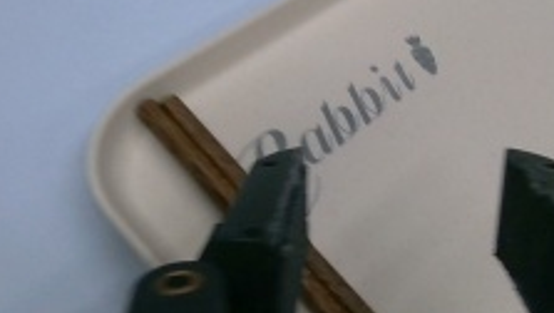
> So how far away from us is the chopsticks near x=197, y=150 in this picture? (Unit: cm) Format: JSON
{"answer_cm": 18.8}
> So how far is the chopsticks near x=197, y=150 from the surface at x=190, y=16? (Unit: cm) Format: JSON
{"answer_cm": 6.9}
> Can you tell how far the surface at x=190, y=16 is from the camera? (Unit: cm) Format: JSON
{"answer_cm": 22.8}
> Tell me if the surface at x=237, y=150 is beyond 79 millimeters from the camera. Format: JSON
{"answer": true}
